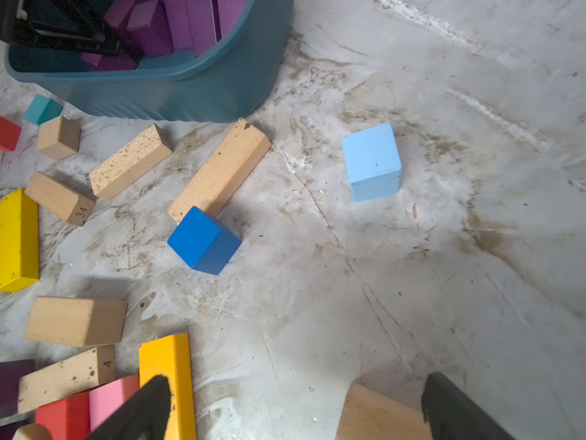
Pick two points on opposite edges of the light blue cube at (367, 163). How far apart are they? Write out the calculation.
True size ≈ 2.9 cm
Edge pixels: (347, 168), (399, 156)
Size in the image = sqrt((399 - 347)^2 + (168 - 156)^2) = 53 px
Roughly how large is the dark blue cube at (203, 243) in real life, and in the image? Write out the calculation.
True size ≈ 4.0 cm
Edge pixels: (178, 225), (228, 261)
Size in the image = sqrt((228 - 178)^2 + (261 - 225)^2) = 62 px
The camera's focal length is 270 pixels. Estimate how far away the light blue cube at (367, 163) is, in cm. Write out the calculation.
Distance = focal length * true size / size in the image = 270 * 2.9 / 53 = 14.8 cm
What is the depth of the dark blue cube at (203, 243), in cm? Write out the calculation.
Distance = focal length * true size / size in the image = 270 * 4.0 / 62 = 17.4 cm
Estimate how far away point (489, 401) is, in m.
0.14
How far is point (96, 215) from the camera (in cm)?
24.7
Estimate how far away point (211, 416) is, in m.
0.17
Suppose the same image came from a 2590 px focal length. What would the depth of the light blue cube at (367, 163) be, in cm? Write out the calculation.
Distance = focal length * true size / size in the image = 2590 * 2.9 / 53 = 141.7 cm
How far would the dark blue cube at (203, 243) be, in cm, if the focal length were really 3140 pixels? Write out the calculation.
Distance = focal length * true size / size in the image = 3140 * 4.0 / 62 = 202.6 cm
